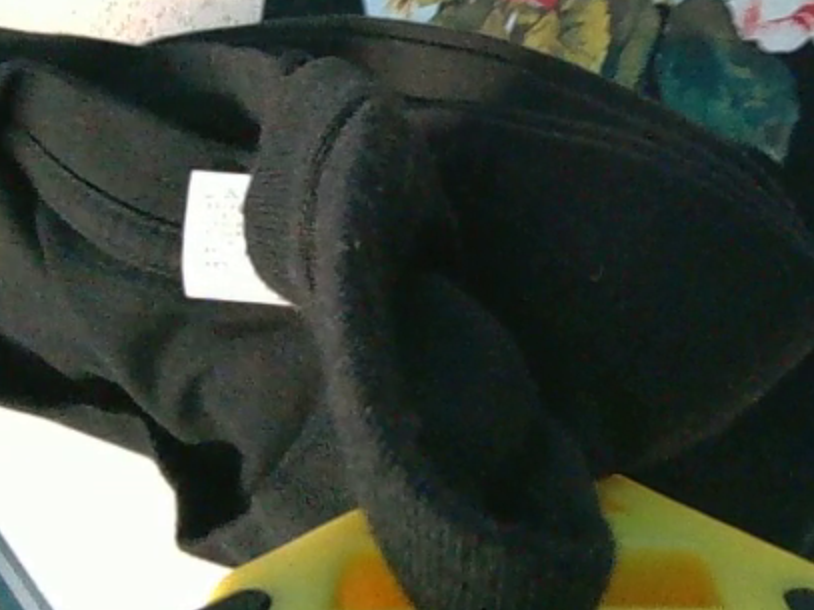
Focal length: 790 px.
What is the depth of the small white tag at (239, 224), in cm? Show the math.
Real span ≈ 2.6 cm
Endpoints: (233, 301), (243, 174)
Apparent span = √((243 − 233)² + (301 − 174)²) = 127 px
Depth = focal length × real span ÷ apparent span = 790 × 2.6 ÷ 127 = 16.2 cm
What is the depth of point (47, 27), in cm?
44.6
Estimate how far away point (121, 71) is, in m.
0.183
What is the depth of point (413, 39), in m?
0.159
